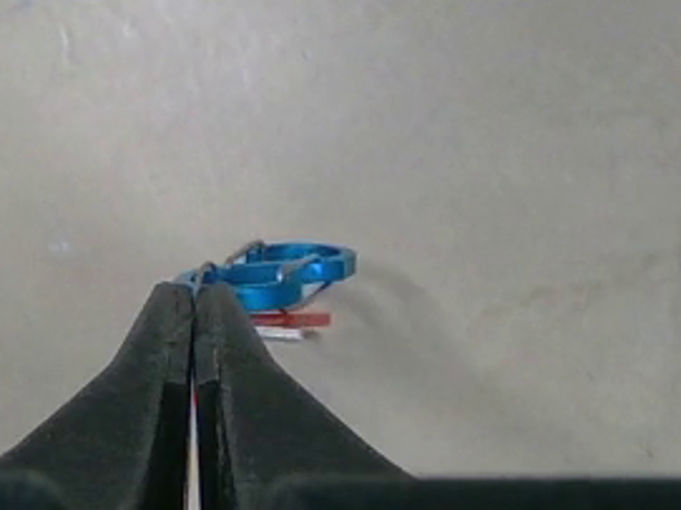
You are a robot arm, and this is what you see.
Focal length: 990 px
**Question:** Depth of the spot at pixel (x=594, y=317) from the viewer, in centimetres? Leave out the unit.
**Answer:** 21.7

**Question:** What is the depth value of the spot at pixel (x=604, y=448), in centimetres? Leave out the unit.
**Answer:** 21.8

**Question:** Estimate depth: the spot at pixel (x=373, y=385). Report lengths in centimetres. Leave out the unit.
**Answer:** 22.4

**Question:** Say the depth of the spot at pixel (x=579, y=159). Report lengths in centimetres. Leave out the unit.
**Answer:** 21.6

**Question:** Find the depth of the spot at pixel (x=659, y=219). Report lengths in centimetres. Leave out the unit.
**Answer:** 21.4

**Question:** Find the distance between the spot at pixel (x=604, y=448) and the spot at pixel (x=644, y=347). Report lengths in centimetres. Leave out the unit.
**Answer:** 2.3

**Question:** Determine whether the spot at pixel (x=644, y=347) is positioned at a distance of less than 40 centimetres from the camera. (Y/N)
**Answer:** Y

